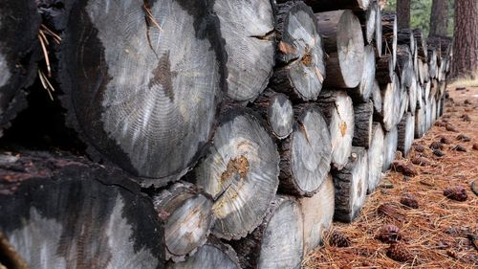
From where this photo was taken, how far away is the dark burnt log at (239, 173)?
A: 5.9 feet B: 8.6 feet
A
